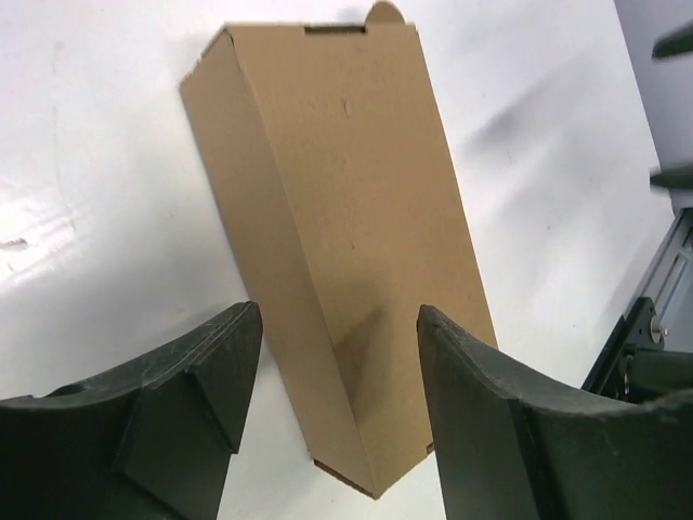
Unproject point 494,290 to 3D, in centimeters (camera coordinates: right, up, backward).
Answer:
(10.2, -1.9, -30.0)

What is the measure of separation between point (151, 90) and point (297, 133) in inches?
2.83

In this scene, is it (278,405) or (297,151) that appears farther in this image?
(278,405)

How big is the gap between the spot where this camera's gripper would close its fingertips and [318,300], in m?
0.008

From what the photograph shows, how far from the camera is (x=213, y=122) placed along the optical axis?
16.5 cm

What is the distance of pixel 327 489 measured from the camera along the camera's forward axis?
0.690 ft

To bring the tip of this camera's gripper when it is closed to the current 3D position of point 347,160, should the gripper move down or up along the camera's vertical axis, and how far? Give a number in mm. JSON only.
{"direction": "up", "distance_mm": 56}

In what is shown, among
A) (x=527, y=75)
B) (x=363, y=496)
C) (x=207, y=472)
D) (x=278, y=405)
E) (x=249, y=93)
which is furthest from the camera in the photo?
(x=527, y=75)

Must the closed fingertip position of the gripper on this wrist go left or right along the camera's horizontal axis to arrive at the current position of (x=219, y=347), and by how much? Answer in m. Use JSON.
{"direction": "left", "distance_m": 0.028}

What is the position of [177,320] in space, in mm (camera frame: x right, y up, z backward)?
(-72, -23, -174)

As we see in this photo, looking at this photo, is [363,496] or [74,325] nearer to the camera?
[74,325]

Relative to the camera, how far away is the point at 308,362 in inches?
6.77

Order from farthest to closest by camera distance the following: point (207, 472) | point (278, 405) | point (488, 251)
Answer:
1. point (488, 251)
2. point (278, 405)
3. point (207, 472)

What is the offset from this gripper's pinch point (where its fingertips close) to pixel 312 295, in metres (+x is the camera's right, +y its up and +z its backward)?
(-0.009, 0.005, -0.003)

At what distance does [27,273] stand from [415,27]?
0.18 meters

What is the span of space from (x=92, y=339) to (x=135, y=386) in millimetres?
99

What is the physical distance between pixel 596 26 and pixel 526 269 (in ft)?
0.96

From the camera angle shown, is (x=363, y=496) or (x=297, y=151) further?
(x=363, y=496)

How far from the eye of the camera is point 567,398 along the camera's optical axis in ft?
0.22

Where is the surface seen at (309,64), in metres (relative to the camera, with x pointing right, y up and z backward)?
(-0.015, 0.073, -0.154)

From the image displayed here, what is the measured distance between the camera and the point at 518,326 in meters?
0.32

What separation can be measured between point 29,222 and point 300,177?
9.6 centimetres

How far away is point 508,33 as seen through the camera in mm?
332

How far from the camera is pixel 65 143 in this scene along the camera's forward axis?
15.4 cm

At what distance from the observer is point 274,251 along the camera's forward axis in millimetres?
163

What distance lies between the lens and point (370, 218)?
16.8 cm

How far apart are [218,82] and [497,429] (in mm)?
145
